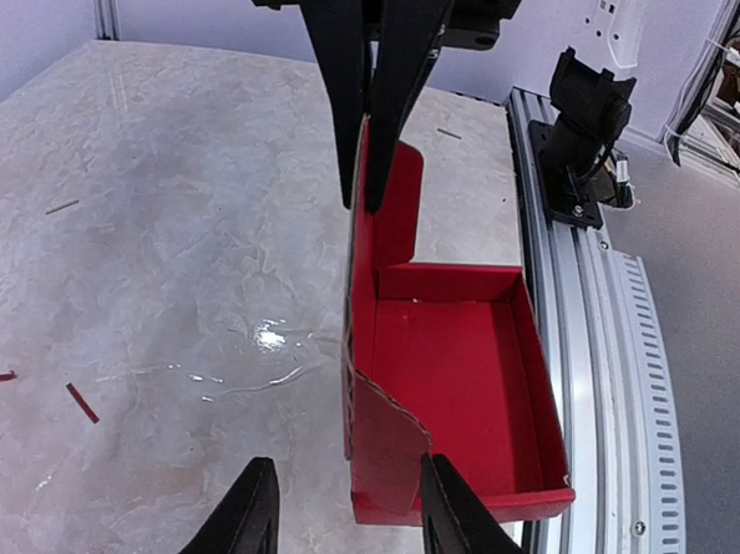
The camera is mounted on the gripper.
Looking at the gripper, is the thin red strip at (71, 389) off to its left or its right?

Left.

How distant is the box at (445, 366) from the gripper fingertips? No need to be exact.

Approx. 121 mm.

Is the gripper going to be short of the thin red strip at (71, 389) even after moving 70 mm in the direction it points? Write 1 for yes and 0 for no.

1

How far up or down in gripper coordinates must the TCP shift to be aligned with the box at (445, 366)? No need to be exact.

Down: 51 mm.

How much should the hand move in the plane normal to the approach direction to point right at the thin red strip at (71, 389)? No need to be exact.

Left: 183 mm, down: 102 mm.

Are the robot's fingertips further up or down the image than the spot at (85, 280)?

Down.

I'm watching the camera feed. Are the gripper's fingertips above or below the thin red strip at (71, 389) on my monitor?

Below.

